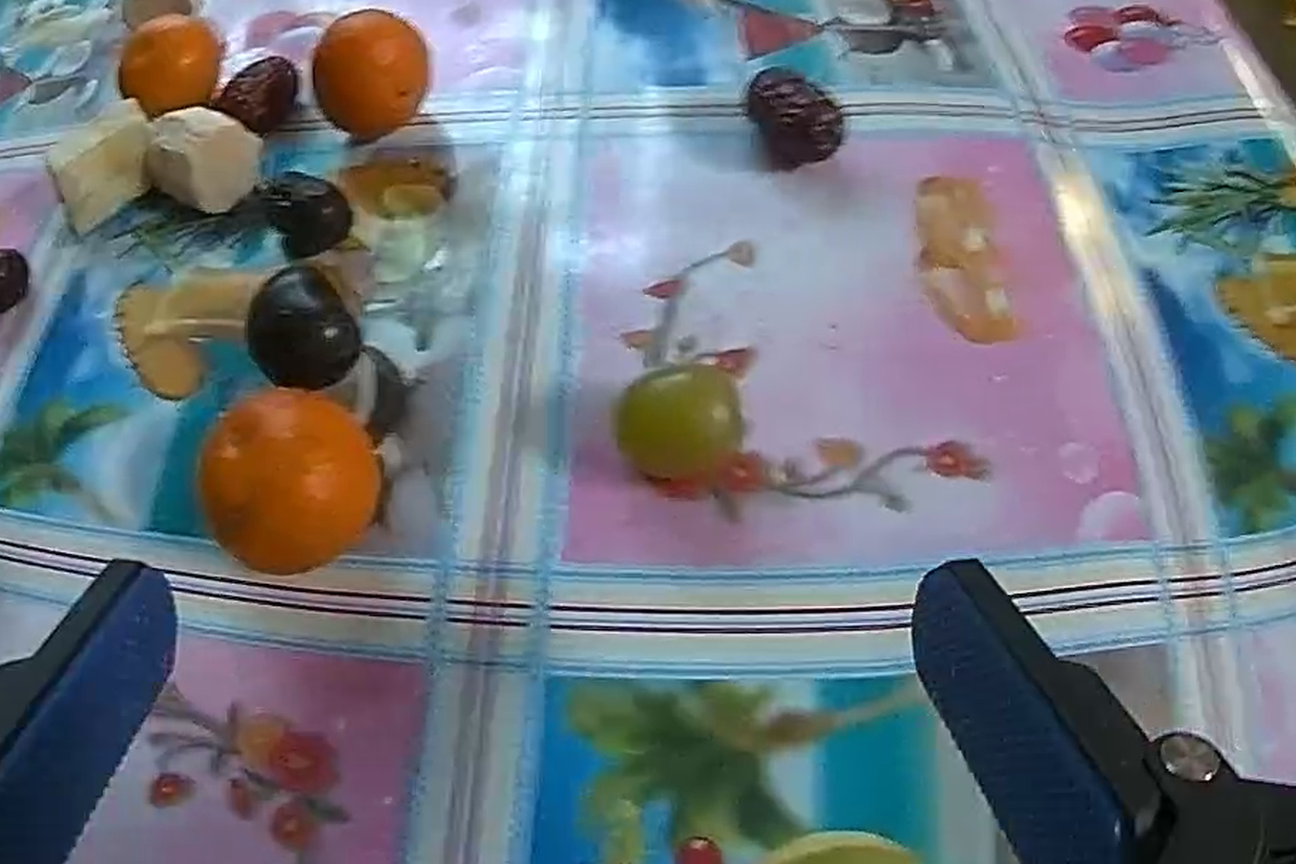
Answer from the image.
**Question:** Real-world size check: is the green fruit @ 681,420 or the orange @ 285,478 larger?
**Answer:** orange

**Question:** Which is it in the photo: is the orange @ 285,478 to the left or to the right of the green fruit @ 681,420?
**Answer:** left

